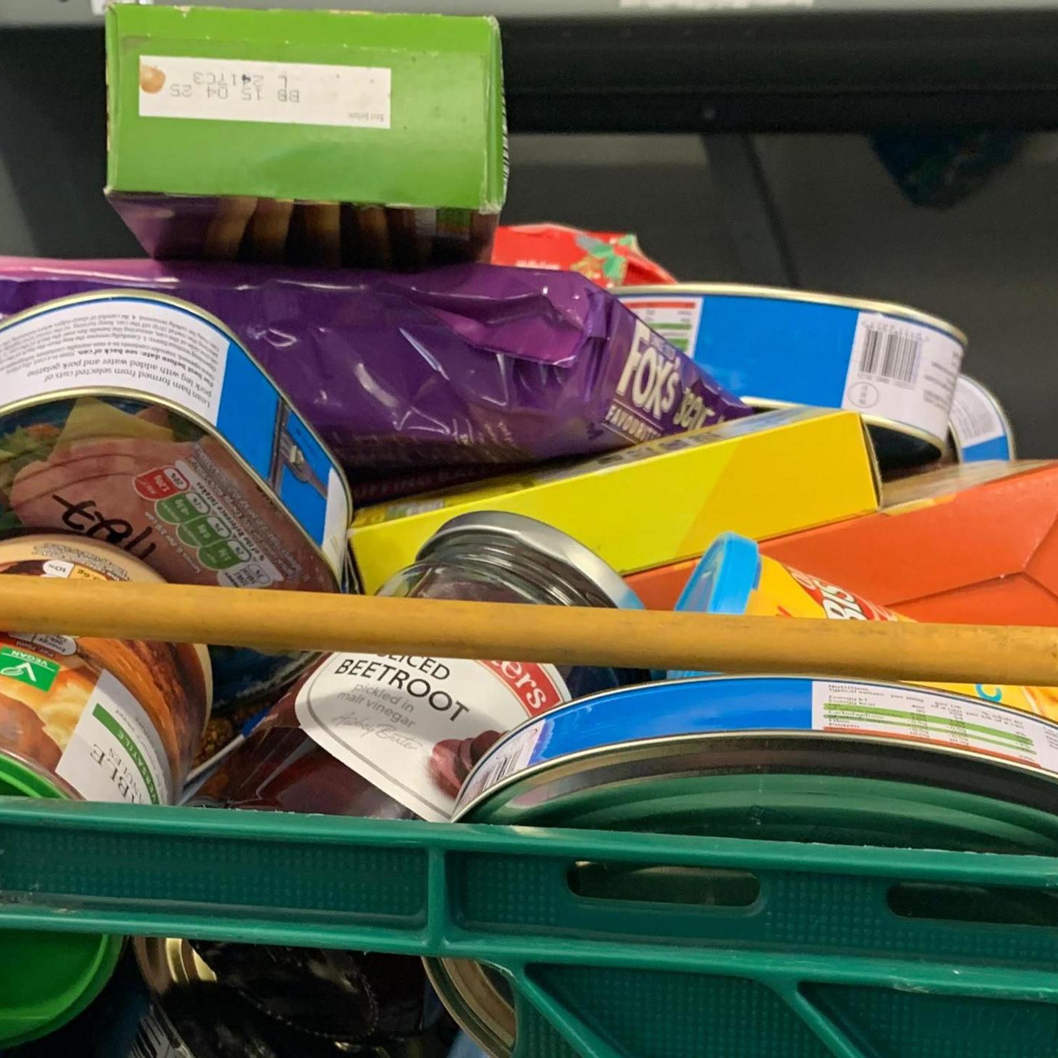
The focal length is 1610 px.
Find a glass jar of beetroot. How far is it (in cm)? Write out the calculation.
Location: (401, 757)
Opposite edges: (266, 1013), (529, 520)
Size in pixels = sqrt((529 - 266)^2 + (1013 - 520)^2) = 559 px
Physical size: about 13.2 cm
Distance = focal length * physical size / size in pixels = 1610 * 13.2 / 559 = 38.0 cm
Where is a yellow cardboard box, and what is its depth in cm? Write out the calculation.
Location: (657, 492)
Opposite edges: (348, 541), (875, 462)
Size in pixels = sqrt((875 - 348)^2 + (541 - 462)^2) = 533 px
Physical size: about 15.2 cm
Distance = focal length * physical size / size in pixels = 1610 * 15.2 / 533 = 45.9 cm
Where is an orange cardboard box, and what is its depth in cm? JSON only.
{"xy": [963, 547], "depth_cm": 44.9}
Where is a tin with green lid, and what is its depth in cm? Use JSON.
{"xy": [8, 754], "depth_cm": 32.9}
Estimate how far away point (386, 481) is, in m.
0.516
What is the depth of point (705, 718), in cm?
30.9
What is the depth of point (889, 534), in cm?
45.2
